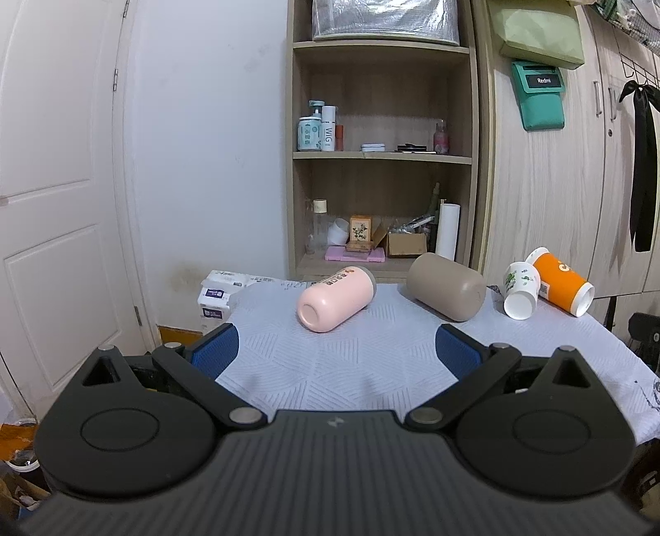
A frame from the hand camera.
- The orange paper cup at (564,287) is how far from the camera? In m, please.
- 0.404 meters
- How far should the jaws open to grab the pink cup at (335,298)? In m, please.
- 0.060 meters
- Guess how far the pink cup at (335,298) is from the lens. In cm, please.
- 37.6 centimeters
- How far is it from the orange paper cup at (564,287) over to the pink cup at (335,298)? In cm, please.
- 38.3 centimeters
